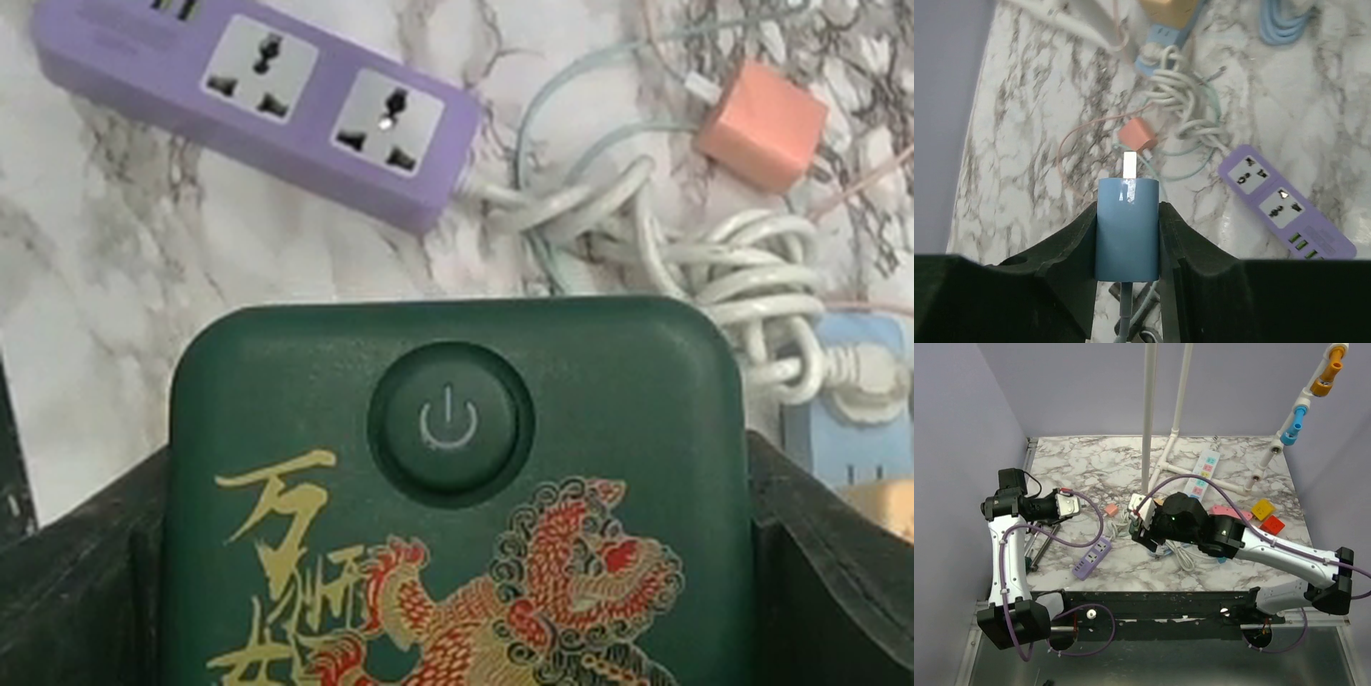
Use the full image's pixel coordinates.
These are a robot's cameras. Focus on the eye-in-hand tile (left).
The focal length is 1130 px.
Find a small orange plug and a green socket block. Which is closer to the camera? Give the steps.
Small orange plug: pixel (764, 130), depth: about 45.5 cm
Green socket block: pixel (459, 599), depth: about 10.2 cm
Comparison: 10.2 < 45.5
Closer: green socket block
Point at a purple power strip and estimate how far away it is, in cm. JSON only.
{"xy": [254, 118], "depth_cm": 40.0}
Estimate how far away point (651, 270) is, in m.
0.416
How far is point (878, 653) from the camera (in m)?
0.077
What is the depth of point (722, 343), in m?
0.111
